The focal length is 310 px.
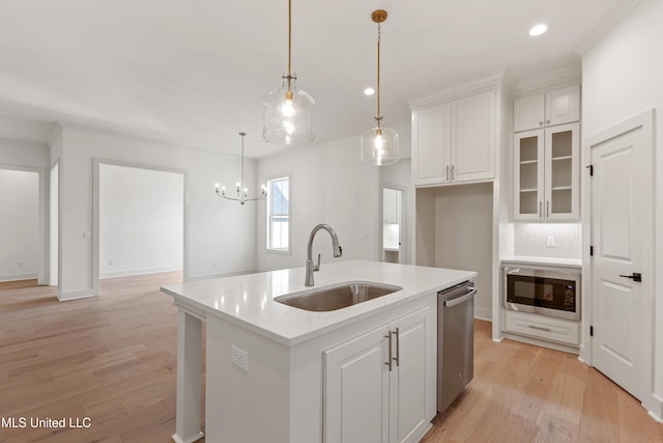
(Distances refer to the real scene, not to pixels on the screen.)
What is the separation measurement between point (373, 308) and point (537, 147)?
3.21m

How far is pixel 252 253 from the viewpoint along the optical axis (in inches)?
300

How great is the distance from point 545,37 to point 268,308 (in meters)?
3.19

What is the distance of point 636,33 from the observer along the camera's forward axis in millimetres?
2275

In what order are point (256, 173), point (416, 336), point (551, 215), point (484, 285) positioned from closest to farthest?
point (416, 336) → point (551, 215) → point (484, 285) → point (256, 173)

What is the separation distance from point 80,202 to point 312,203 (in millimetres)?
3971

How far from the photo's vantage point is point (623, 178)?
2428 millimetres

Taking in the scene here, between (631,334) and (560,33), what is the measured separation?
2.50 metres

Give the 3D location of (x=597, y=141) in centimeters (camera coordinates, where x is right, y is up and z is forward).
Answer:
(235, 71, 270)

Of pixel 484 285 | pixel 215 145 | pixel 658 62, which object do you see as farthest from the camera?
pixel 215 145

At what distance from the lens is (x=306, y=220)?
6398mm

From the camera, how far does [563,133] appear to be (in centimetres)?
333

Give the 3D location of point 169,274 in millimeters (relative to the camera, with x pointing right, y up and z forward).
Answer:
(-4153, -1353, 7816)

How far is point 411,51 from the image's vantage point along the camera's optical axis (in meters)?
2.86

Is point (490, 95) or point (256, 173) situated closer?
point (490, 95)

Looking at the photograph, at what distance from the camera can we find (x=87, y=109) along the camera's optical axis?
14.1ft

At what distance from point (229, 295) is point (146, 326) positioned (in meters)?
2.93

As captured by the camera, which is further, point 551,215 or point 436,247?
point 436,247

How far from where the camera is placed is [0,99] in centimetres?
398

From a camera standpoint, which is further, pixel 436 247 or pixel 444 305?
pixel 436 247

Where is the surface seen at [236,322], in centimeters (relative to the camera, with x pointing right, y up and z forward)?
(-39, -42, 127)

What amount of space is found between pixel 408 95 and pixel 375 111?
25.6 inches

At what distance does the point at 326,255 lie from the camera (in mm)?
6020
